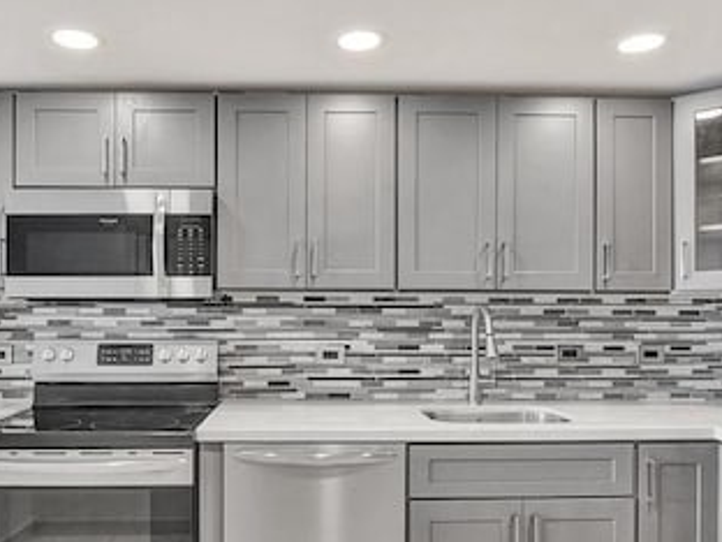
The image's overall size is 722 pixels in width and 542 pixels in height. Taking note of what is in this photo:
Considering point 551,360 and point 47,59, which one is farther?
point 551,360

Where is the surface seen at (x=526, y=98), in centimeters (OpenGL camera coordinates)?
(62, 65, -310)

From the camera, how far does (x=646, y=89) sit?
122 inches

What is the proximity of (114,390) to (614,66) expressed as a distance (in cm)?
220

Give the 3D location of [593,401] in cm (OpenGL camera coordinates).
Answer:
(96, -55, -334)

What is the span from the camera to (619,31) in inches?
99.3

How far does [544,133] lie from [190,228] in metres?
1.38

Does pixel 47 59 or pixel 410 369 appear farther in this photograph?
pixel 410 369

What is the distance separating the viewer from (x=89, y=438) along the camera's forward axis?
2404mm

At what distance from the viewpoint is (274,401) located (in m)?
3.22

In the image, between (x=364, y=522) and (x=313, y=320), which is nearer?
(x=364, y=522)

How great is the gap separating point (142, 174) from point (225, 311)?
648 millimetres

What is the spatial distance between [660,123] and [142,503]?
2345 mm

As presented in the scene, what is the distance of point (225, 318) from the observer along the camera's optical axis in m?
3.24

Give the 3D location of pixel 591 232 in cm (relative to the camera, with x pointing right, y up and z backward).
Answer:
(87, 14, -308)

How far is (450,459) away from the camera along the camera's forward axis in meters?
2.57

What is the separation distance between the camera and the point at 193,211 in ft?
9.60

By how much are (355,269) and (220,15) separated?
1.06m

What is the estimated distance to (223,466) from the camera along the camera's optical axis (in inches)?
98.0

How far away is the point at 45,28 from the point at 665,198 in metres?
2.26

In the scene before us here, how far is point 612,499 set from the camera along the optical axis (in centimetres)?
261
